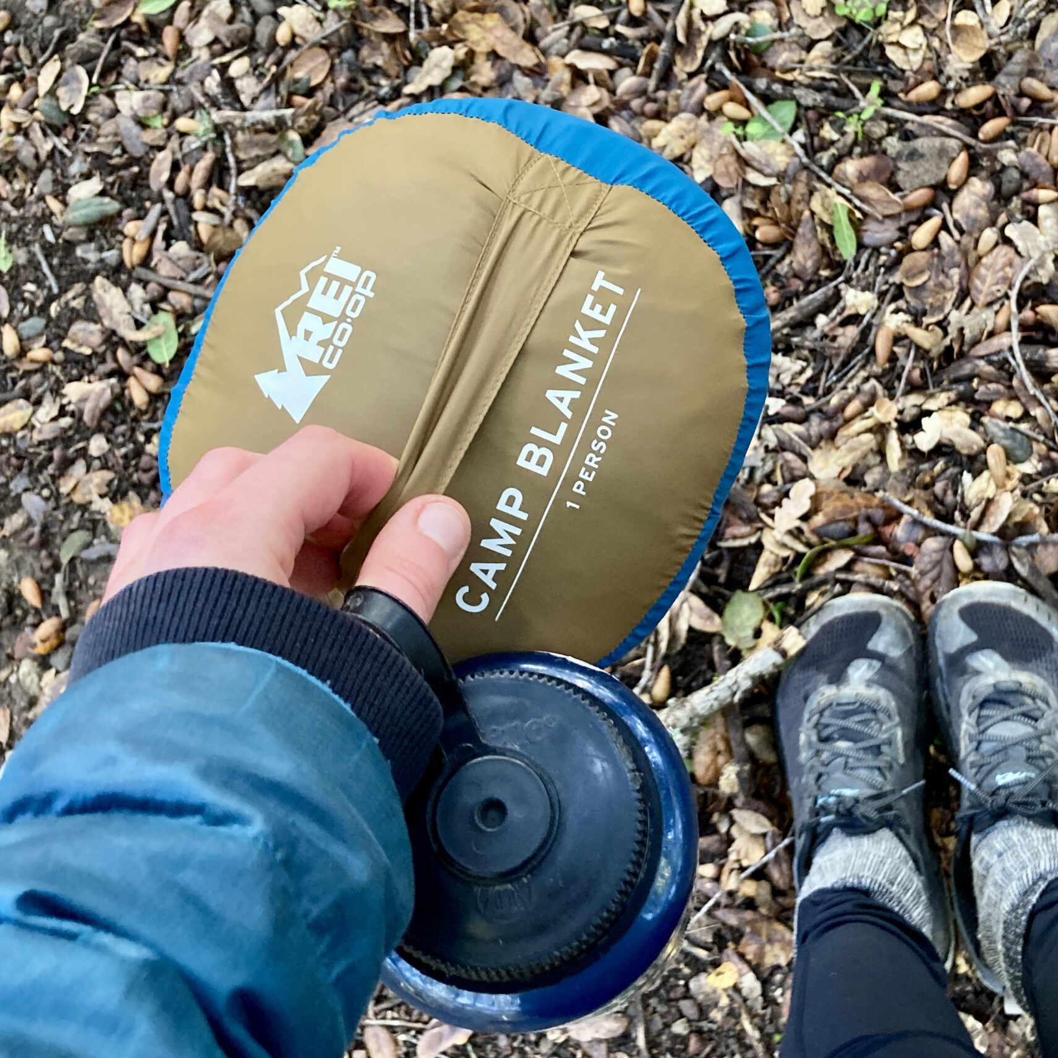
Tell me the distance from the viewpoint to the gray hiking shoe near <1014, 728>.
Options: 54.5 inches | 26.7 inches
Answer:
26.7 inches
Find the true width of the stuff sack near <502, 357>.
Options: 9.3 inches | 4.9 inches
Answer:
9.3 inches
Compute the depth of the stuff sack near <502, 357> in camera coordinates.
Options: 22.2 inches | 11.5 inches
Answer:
22.2 inches
